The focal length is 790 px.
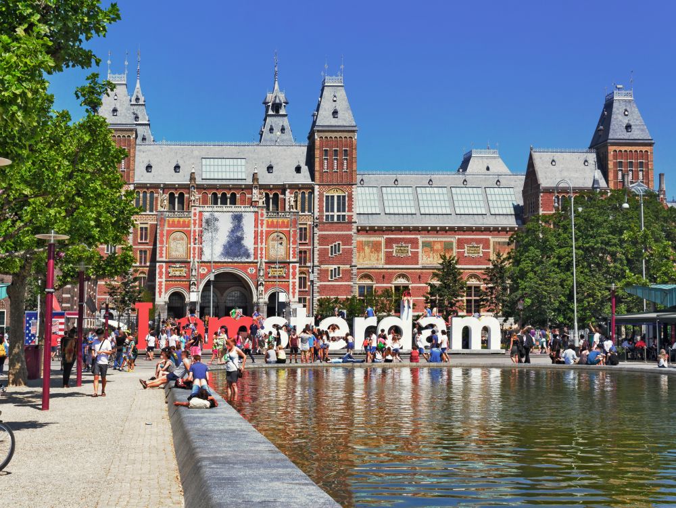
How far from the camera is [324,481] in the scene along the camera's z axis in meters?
8.91

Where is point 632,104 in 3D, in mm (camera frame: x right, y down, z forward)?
(29300, -14869, 78812)

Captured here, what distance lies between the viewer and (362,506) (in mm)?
7770

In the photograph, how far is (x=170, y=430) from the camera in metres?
12.9

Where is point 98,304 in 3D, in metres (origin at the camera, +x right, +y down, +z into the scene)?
(-21.83, 4.56, 72.12)

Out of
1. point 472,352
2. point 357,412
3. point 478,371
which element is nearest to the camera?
point 357,412

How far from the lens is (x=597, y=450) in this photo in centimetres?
1099

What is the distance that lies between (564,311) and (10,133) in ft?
140

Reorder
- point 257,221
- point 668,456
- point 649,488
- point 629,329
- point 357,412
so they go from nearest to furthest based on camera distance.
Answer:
point 649,488, point 668,456, point 357,412, point 629,329, point 257,221

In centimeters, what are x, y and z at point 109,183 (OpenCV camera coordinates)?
(-640, -197, 2216)

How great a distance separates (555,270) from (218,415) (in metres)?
40.7

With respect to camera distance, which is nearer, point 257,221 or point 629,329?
point 629,329

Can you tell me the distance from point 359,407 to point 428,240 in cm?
6286

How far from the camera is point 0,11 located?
12.9 m

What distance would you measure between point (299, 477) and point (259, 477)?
14.0 inches

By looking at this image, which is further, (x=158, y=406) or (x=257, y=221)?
(x=257, y=221)

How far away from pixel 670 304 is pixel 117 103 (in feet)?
188

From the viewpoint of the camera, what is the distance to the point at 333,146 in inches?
2980

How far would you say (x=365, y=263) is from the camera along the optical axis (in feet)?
253

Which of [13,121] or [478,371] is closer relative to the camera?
[13,121]

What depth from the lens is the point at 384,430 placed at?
504 inches

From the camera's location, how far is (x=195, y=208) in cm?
7194

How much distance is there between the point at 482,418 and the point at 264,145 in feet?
221
